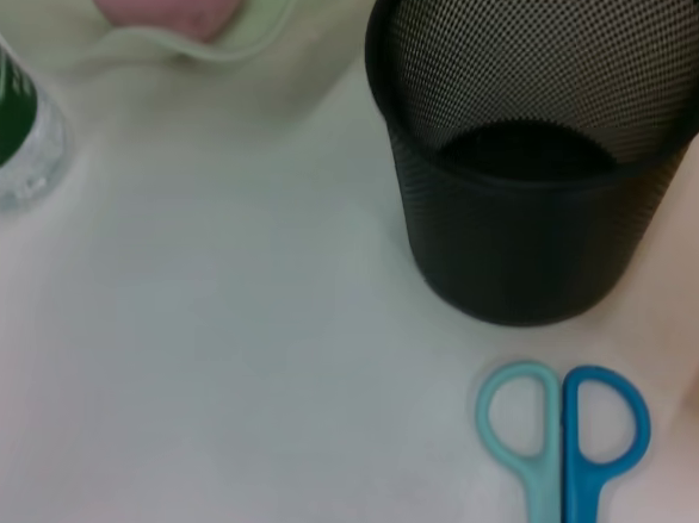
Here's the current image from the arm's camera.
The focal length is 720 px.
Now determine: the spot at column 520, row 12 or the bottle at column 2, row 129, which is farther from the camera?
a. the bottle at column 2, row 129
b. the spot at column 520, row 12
a
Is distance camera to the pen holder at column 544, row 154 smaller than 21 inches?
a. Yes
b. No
a
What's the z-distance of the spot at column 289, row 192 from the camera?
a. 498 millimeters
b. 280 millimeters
b
